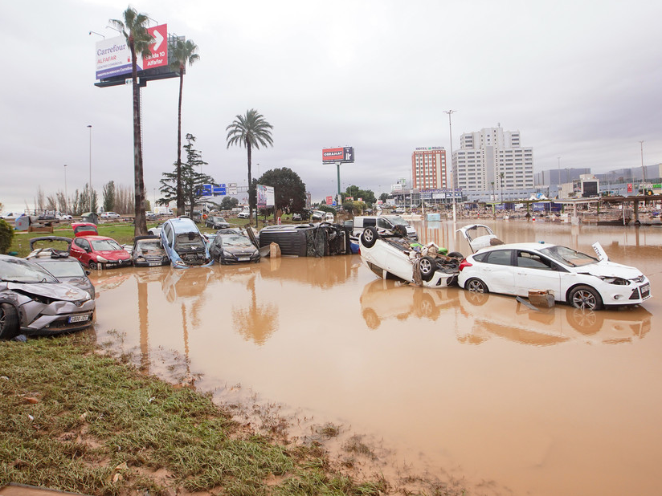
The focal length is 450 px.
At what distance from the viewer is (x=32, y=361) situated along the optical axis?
6212 millimetres

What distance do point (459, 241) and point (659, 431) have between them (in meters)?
24.8

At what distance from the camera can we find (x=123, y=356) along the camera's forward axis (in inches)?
281

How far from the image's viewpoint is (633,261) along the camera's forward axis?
58.5 feet

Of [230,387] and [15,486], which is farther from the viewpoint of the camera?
[230,387]

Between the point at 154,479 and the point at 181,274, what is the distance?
49.4 feet

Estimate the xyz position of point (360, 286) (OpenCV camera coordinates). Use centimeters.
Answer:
(90, 120, 1424)

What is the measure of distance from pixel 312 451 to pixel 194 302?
8668 mm

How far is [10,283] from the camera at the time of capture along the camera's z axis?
765 centimetres

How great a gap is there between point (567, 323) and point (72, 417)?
27.7 ft

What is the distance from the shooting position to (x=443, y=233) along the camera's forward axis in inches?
1538

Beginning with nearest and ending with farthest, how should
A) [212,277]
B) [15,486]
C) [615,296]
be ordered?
[15,486], [615,296], [212,277]

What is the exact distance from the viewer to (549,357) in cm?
704

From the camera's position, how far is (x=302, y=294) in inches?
520

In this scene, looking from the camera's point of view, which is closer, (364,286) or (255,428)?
(255,428)

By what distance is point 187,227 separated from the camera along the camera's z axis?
835 inches

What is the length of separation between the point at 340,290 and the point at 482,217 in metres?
59.5

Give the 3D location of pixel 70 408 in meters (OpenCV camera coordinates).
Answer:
(-2.89, 1.77, 4.87)

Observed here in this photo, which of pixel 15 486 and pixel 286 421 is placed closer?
pixel 15 486

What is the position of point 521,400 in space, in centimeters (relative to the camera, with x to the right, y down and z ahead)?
(226, 181, 553)

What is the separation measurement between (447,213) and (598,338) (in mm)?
74112

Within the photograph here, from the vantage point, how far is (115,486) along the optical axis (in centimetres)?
342

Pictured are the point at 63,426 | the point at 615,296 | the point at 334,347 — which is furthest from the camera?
the point at 615,296
